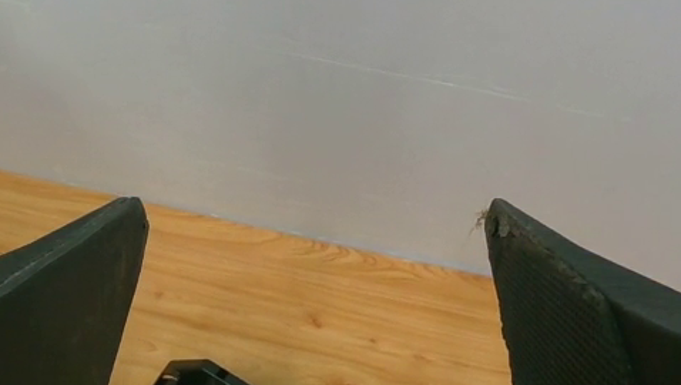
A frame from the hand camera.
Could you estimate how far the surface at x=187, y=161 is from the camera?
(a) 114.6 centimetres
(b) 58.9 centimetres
(b)
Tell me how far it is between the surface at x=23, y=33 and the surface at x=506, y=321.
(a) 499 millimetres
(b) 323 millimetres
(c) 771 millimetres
(a)
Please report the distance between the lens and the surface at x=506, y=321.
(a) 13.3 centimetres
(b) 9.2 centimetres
(a)
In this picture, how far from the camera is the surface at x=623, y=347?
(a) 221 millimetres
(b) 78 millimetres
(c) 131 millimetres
(b)
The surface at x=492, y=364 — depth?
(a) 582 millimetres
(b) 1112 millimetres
(a)
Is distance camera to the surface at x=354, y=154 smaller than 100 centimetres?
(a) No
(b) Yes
(b)
